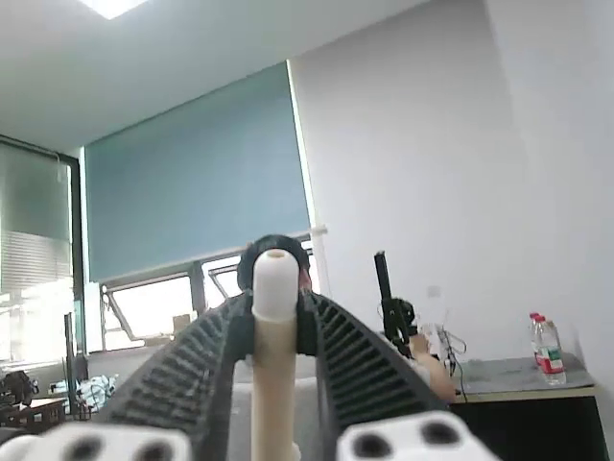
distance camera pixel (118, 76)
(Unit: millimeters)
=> 2321 millimeters
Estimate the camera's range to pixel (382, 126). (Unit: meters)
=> 1.947 meters
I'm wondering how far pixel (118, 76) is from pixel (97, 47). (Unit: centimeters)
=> 24.8 centimeters
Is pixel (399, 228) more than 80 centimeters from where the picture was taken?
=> yes
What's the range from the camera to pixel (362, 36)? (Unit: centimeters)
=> 204.4 centimeters
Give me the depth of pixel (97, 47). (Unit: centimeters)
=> 207.9 centimeters
